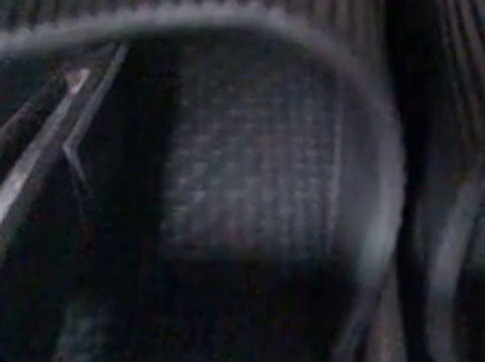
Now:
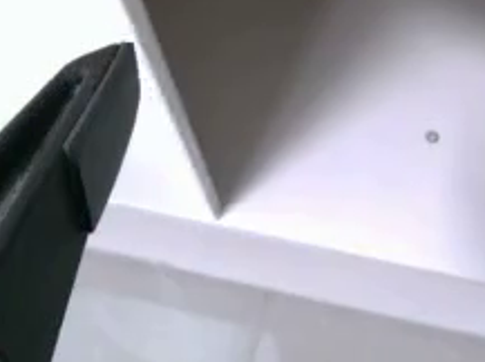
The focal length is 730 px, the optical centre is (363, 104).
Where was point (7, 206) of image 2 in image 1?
on the gripper
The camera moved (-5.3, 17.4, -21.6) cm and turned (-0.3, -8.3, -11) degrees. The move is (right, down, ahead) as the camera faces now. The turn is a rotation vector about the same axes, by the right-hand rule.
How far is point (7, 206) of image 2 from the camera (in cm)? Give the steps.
Same point in image 1: it moves with the camera, so can't triangulate
Depth by eye ≈ 8.8 cm
